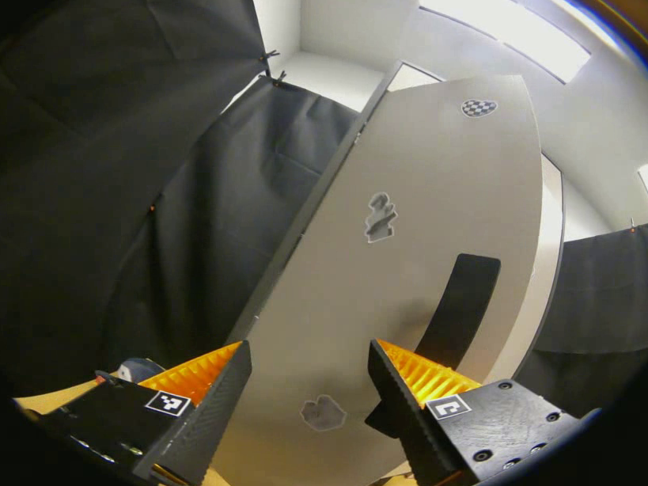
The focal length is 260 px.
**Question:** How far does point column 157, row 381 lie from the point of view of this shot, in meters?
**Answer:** 0.080 m.

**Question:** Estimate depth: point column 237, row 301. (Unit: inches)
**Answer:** 29.0 in.

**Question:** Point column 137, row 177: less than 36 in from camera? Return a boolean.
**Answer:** True

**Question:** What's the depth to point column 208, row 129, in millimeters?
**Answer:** 750 mm.

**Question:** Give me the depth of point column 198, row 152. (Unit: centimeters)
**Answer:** 73.0 cm.

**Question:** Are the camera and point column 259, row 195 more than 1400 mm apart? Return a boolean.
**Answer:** False

